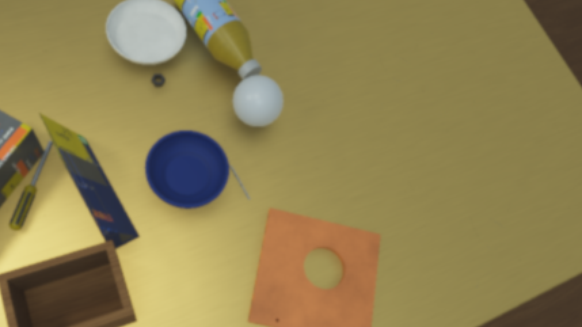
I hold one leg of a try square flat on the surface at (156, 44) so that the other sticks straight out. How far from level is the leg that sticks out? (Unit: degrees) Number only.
90
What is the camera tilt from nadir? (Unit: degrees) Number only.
27
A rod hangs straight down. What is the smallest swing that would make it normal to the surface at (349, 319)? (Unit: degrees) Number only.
0
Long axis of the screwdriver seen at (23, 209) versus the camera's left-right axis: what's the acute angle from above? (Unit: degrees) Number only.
79
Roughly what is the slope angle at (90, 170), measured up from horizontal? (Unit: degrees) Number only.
69
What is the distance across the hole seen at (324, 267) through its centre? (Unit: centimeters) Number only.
5.4
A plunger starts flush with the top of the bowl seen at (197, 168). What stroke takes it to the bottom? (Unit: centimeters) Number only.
2.3
